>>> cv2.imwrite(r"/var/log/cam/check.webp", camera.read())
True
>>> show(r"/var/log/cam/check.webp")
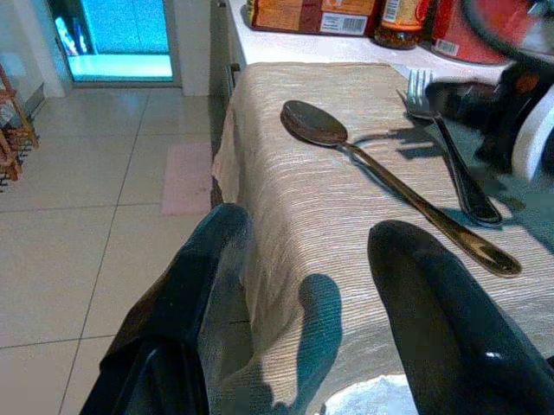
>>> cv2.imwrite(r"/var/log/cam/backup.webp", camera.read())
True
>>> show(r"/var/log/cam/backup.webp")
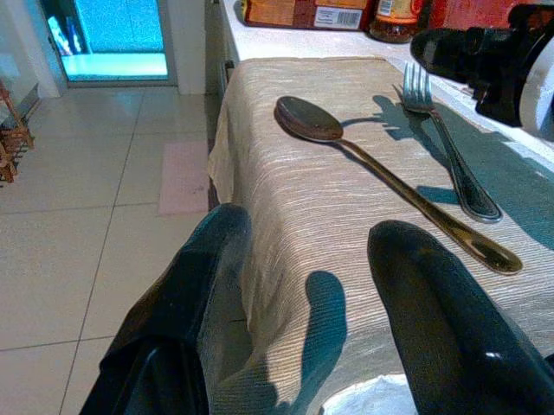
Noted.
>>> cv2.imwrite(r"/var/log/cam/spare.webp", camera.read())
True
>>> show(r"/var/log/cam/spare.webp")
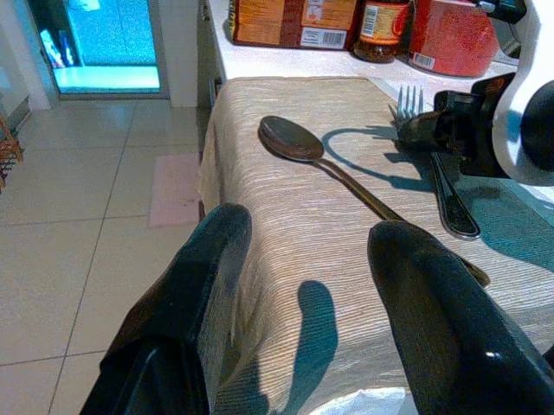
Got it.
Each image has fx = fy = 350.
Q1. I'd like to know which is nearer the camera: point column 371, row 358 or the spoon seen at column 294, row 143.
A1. Pretty sure it's point column 371, row 358.

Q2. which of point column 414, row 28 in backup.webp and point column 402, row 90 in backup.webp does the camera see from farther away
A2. Farther: point column 414, row 28 in backup.webp

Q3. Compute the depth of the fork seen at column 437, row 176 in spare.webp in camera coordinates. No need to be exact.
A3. It's 25 centimetres away.

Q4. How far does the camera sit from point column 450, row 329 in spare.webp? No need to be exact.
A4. The camera is 6 centimetres from point column 450, row 329 in spare.webp.

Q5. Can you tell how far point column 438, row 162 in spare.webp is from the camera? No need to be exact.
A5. It's about 27 centimetres away.

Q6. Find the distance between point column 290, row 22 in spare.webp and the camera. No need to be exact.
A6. About 48 centimetres.

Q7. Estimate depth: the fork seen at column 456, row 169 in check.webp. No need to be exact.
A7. Somewhere near 24 centimetres.

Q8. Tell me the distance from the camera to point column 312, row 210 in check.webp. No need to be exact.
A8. It's roughly 20 centimetres from the lens.

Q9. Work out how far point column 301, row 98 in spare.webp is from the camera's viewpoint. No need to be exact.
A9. I'd estimate 35 centimetres.

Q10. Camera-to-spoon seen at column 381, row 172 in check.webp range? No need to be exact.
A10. Around 23 centimetres.

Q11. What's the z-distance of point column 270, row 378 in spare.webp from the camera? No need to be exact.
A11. Its depth is about 15 centimetres.

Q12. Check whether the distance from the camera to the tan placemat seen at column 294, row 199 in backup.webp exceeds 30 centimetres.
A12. No.

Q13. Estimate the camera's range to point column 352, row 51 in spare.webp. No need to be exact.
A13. Estimated at 52 centimetres.

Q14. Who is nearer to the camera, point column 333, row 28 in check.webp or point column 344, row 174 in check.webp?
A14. I'd say point column 344, row 174 in check.webp.

